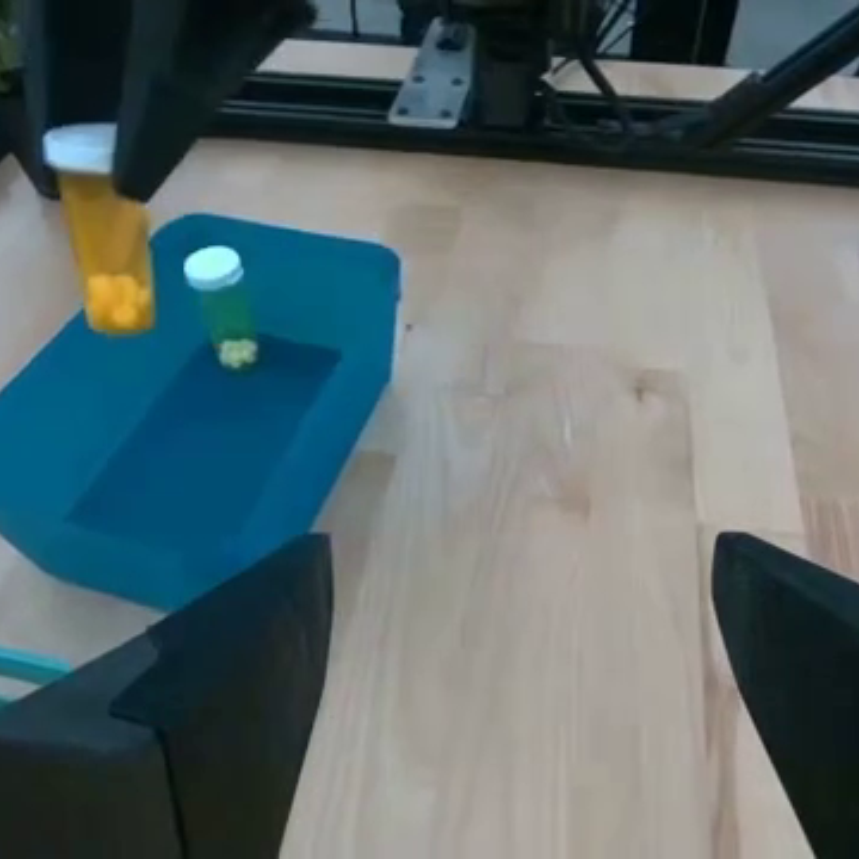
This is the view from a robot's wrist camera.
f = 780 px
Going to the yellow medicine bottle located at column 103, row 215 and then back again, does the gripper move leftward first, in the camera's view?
yes
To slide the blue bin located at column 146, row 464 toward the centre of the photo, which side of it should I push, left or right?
left
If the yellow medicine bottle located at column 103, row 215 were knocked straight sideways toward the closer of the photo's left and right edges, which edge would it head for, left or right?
left
